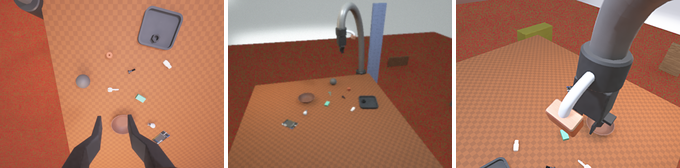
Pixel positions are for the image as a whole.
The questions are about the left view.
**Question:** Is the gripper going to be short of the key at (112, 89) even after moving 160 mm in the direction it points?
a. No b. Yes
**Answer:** b. Yes

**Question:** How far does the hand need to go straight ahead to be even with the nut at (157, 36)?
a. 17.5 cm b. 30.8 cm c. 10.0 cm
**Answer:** b. 30.8 cm

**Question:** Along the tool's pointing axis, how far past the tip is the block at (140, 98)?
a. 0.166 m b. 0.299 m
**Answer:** b. 0.299 m

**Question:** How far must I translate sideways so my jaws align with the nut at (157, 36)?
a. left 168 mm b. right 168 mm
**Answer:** b. right 168 mm

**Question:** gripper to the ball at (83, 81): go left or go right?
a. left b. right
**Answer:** a. left

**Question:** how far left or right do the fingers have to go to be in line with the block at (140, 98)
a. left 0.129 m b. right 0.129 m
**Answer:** b. right 0.129 m

